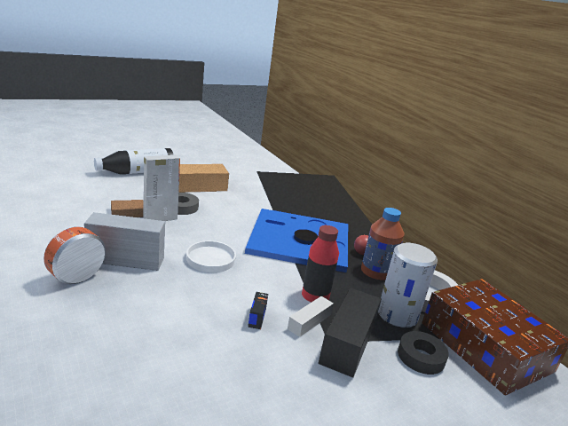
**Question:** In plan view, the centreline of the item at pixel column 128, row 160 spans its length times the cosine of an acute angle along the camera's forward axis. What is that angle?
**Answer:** 54 deg.

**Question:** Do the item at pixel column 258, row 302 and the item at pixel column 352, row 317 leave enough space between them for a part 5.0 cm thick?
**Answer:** Yes.

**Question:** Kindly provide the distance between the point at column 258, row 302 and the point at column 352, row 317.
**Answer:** 14.2 cm.

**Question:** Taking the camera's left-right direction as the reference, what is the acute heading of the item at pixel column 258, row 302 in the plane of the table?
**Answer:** 83 deg.

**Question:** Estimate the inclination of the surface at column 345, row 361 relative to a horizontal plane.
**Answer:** 90 deg.

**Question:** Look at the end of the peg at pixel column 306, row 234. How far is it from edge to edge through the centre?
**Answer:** 4.8 cm.

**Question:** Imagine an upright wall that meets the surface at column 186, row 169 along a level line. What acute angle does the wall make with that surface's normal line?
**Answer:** 2 deg.

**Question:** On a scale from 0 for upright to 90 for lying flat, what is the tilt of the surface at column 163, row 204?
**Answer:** 0 deg.

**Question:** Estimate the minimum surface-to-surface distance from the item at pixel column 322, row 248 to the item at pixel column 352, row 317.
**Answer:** 3.8 cm.

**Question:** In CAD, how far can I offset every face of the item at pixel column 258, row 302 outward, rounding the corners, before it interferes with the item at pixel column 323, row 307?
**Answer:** 3.8 cm.

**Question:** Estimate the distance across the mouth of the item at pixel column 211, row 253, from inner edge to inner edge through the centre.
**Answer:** 8.2 cm.

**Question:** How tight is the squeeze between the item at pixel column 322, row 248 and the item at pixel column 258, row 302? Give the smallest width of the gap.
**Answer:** 7.3 cm.

